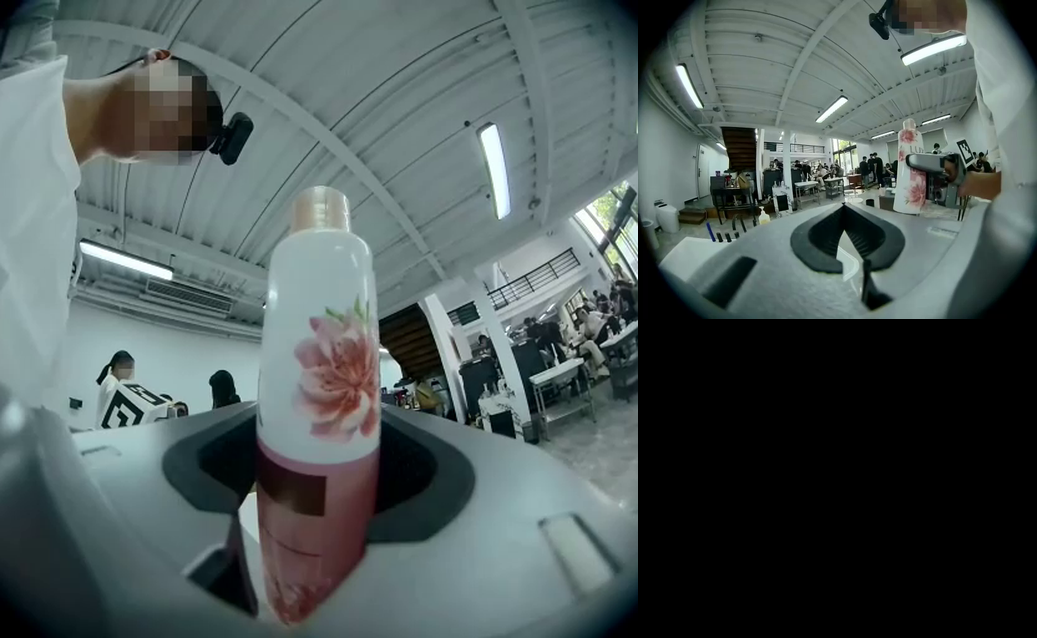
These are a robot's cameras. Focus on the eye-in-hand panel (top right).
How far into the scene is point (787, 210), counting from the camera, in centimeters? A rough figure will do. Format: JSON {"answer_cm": 215}
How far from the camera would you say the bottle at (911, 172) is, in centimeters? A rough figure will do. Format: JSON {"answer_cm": 15}
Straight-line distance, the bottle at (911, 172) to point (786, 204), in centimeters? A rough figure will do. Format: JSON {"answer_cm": 284}
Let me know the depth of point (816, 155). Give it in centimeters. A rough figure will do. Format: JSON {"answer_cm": 580}
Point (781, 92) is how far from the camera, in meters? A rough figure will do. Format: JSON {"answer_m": 1.60}
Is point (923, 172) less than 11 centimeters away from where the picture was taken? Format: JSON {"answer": false}
